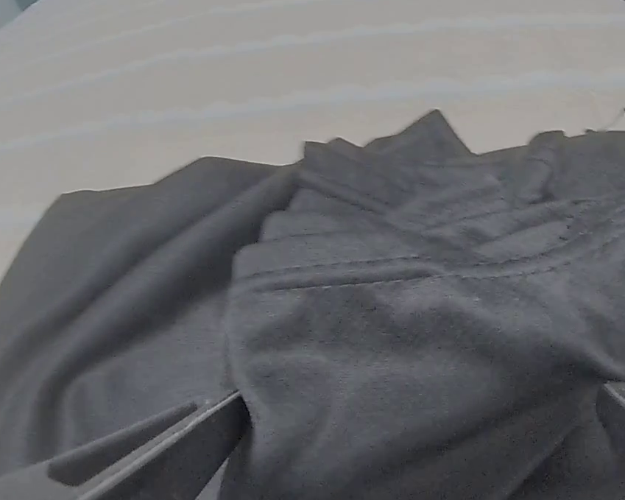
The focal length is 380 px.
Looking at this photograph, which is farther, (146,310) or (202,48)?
(202,48)

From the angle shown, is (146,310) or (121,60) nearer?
(146,310)

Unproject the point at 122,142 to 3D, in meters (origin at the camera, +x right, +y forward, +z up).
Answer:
(-0.127, 0.240, 0.066)

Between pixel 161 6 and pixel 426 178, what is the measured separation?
41.4 centimetres

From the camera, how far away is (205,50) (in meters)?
0.283

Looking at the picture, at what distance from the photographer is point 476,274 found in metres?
0.097

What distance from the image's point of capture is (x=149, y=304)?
0.465 feet

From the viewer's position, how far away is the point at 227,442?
0.306ft

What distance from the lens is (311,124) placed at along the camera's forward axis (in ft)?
0.659

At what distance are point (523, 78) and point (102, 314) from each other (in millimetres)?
237

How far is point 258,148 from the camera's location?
0.201m

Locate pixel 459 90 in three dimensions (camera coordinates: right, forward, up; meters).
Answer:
(0.079, 0.188, 0.089)

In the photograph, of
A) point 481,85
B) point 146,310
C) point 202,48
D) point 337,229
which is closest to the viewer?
point 337,229

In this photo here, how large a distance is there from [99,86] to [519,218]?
0.343m

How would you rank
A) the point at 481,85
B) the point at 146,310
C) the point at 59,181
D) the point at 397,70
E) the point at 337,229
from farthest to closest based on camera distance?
the point at 59,181 → the point at 397,70 → the point at 481,85 → the point at 146,310 → the point at 337,229

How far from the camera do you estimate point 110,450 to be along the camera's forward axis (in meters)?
0.067

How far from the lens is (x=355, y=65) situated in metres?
0.222

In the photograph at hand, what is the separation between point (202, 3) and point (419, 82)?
282mm

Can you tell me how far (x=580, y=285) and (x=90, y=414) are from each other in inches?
6.55

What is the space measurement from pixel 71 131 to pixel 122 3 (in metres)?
0.295

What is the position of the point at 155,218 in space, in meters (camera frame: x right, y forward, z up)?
(-0.065, 0.157, 0.012)

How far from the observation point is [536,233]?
10.1 centimetres

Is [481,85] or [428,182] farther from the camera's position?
[481,85]
